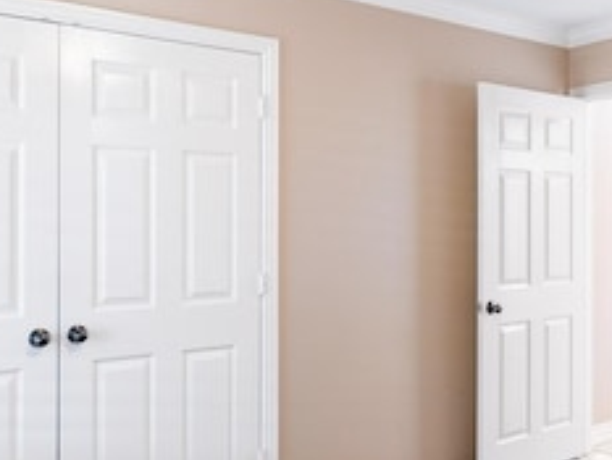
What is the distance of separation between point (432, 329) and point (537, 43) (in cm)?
175

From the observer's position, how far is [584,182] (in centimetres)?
418

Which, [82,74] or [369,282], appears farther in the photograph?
[369,282]

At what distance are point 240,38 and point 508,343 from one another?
2009mm

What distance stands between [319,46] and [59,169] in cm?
122

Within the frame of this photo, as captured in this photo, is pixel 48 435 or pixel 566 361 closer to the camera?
pixel 48 435

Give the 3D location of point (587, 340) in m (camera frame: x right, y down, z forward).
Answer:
(1.65, 0.65, 4.21)

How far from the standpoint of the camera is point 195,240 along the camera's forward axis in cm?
328

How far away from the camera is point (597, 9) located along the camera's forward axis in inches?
150

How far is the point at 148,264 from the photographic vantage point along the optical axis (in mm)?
3200

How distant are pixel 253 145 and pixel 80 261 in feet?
2.70

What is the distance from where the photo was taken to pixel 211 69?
3.28m

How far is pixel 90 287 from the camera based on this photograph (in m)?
3.10

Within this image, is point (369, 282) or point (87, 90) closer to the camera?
point (87, 90)

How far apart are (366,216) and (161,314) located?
3.37 ft

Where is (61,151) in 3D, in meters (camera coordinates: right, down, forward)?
(-0.85, -0.29, 3.04)

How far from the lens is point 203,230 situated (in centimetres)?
329

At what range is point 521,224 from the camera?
3.93m

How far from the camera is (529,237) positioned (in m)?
3.96

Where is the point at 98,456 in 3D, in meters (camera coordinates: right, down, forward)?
(-0.75, 0.86, 3.12)

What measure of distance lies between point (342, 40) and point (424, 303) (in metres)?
1.34
